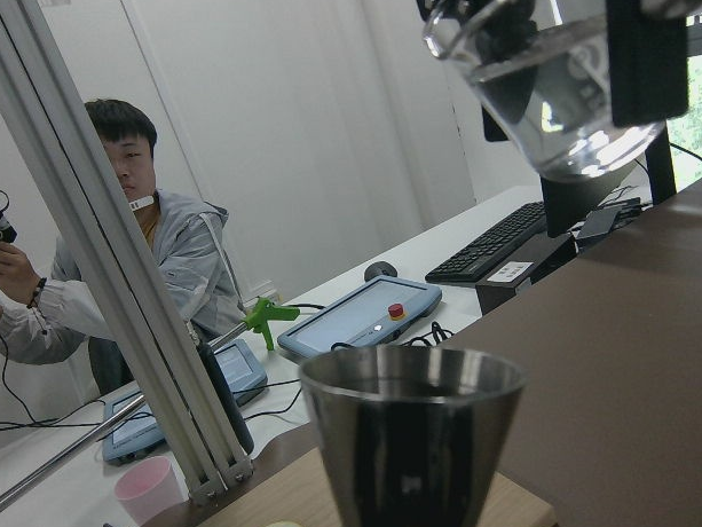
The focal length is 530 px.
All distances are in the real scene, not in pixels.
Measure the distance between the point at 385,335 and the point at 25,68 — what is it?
26.85 inches

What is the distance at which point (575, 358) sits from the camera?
60.1 centimetres

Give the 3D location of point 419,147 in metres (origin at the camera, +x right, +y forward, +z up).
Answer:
(0.320, 2.486, 0.542)

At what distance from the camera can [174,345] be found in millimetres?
525

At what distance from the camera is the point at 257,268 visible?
2643 millimetres

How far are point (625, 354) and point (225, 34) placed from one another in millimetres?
2344

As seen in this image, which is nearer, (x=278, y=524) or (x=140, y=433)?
(x=278, y=524)

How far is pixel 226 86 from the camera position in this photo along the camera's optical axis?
246.6 cm

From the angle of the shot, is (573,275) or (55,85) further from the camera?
(573,275)

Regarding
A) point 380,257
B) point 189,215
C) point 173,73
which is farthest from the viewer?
point 173,73

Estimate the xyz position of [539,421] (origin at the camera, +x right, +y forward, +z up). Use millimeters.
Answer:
(187, 524, -156)

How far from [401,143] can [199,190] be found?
38.35 inches

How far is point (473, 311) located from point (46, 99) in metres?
0.768

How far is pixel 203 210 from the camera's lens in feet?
4.398

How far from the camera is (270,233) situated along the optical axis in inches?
104.60

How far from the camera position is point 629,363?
1.848 ft

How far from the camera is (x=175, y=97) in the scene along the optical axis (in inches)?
92.98

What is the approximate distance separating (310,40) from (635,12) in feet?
8.911

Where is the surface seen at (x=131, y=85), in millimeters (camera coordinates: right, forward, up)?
(-928, 2268, 752)

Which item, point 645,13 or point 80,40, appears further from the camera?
point 80,40

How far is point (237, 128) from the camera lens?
251.6cm

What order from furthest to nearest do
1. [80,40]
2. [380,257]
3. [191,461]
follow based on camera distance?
[80,40] > [380,257] > [191,461]

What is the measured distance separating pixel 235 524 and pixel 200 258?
2.821 feet
